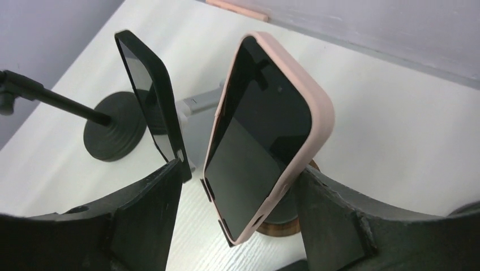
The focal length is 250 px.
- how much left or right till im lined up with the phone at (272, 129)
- right 1.9 centimeters
